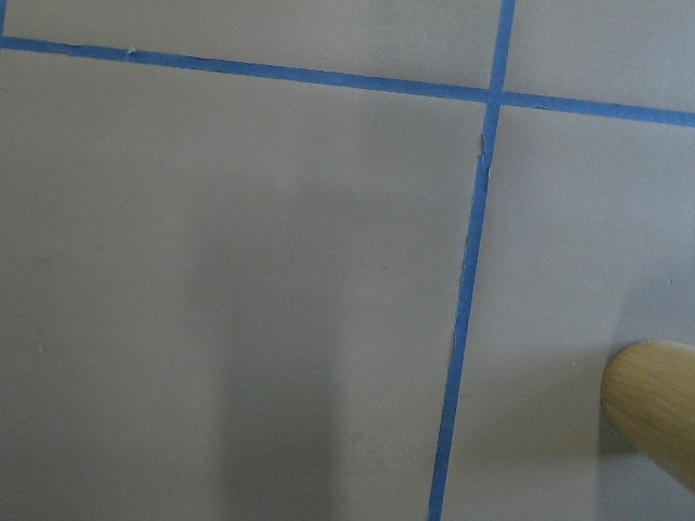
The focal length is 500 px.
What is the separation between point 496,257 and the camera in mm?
374

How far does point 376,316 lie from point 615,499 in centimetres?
21.9

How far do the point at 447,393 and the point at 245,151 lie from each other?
0.786 ft

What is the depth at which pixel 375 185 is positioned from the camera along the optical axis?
1.247 ft

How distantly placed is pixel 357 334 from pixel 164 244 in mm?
166

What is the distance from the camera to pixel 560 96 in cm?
37.1

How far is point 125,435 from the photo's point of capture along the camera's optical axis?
39.2 centimetres

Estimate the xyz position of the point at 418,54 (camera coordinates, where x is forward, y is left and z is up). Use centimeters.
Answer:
(37.9, -5.3, 15.4)

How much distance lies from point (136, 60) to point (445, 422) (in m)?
0.368

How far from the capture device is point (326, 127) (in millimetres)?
383

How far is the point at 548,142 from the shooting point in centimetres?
37.1

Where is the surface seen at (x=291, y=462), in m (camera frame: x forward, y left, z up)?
(0.382, 0.044, -0.156)

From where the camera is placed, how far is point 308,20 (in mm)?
385

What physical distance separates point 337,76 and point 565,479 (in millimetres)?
345

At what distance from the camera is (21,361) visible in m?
0.398

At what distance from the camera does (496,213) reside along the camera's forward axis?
37.4 cm

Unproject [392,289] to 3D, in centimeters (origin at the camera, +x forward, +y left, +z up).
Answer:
(37.9, -3.3, -2.3)

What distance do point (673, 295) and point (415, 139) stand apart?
8.68 inches
